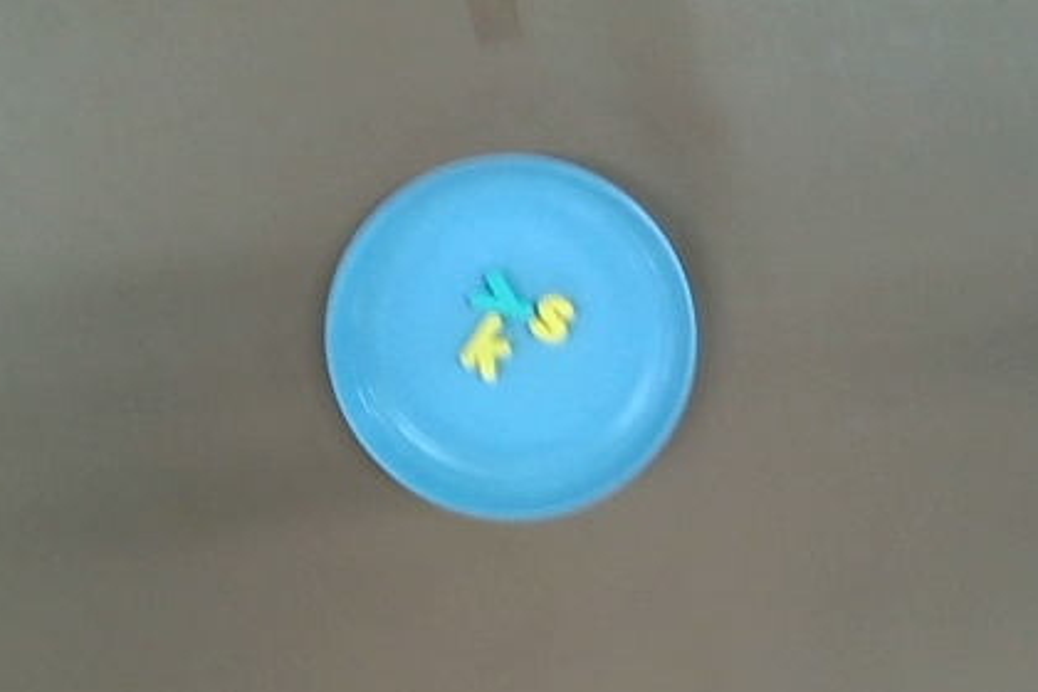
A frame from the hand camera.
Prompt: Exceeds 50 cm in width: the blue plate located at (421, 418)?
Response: No

